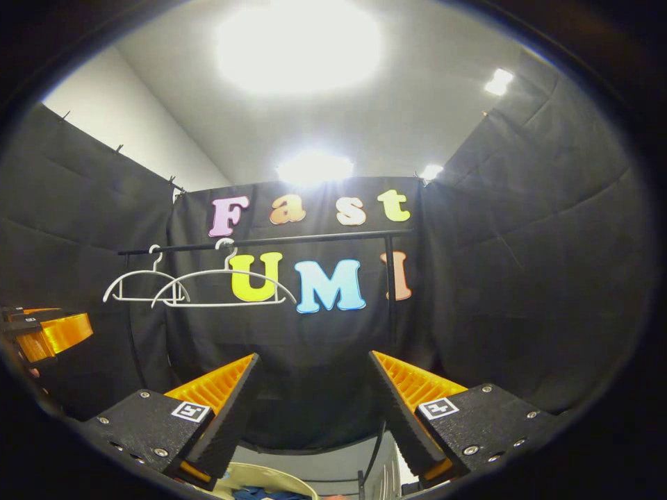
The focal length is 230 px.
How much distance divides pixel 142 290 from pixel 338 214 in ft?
4.215

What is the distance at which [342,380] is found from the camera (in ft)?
3.098

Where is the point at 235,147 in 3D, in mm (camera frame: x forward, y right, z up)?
(2410, -1242, 1531)

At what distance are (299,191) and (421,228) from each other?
845 mm

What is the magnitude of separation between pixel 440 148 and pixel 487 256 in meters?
2.625

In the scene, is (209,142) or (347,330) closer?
(347,330)

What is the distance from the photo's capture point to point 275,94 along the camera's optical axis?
168.8 centimetres

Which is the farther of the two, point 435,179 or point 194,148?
point 194,148

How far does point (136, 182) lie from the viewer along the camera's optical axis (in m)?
0.924

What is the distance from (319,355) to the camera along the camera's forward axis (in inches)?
38.23

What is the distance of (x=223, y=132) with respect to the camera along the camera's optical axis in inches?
82.30

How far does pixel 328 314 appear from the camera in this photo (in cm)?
106.0

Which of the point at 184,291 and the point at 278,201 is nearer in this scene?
the point at 184,291

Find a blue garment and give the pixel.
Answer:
(257, 494)

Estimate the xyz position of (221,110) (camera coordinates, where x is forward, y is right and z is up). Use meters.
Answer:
(1.726, -1.166, 1.753)

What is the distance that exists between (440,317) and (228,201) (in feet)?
5.046

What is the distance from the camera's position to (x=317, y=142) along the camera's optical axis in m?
2.521

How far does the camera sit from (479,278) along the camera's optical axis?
80.8 centimetres
